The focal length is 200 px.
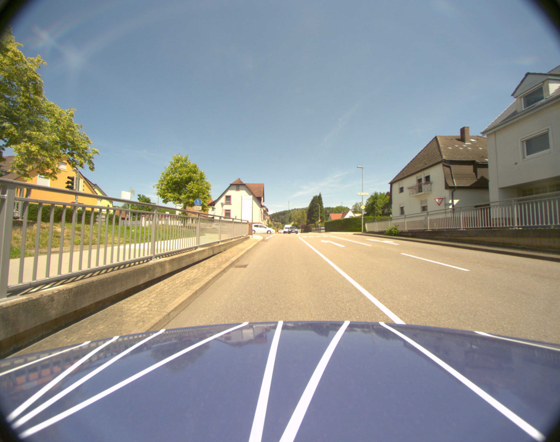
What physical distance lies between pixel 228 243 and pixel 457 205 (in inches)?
813

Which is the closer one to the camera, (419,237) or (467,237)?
(467,237)

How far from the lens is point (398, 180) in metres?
25.0

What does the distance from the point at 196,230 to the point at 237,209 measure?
3268cm

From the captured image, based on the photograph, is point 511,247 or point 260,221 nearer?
point 511,247

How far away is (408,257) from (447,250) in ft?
10.3

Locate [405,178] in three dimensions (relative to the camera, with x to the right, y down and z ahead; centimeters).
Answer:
(1531, -547, 2416)

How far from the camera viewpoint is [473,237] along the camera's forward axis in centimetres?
998

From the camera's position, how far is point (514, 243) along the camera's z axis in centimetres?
828

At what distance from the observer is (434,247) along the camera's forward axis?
10728 mm

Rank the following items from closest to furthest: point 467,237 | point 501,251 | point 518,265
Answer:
point 518,265 < point 501,251 < point 467,237

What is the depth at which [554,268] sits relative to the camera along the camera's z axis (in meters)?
5.92

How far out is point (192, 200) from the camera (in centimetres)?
1967

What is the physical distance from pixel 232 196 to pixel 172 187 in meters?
18.8

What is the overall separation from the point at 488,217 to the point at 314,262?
19471mm

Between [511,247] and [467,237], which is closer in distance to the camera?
[511,247]

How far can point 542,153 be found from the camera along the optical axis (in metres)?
12.0

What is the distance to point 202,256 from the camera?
689 centimetres

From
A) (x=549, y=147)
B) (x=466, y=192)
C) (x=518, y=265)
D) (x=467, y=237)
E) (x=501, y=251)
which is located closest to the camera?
(x=518, y=265)

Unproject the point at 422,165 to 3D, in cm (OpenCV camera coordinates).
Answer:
(1579, -647, 2201)

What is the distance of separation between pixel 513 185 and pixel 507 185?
1.11 feet

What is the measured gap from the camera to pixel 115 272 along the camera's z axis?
3585 millimetres

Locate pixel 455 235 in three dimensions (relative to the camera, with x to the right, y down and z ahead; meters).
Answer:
(9.78, 0.67, 11.01)
